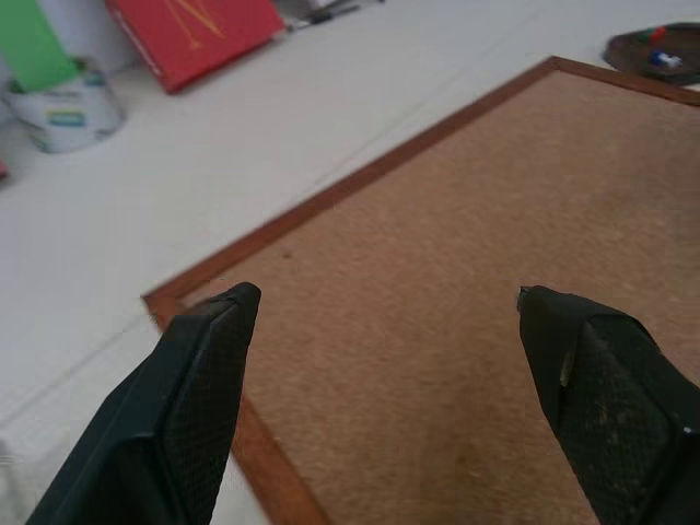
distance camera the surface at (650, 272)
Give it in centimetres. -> 21
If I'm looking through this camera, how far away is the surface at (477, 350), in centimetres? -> 20
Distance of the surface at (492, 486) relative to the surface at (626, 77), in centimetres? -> 34
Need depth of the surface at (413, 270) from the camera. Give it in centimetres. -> 24
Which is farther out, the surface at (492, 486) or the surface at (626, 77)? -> surface at (626, 77)
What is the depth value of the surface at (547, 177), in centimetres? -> 27
